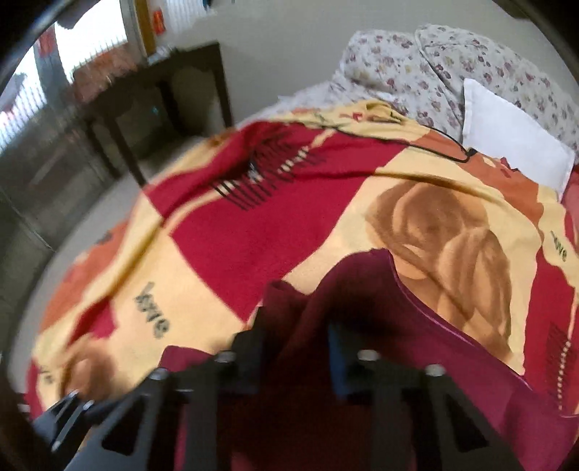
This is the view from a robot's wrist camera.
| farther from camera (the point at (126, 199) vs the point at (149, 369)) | the point at (126, 199) |
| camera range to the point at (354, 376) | 7.0 centimetres |
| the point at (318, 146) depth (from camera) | 28.0 centimetres |
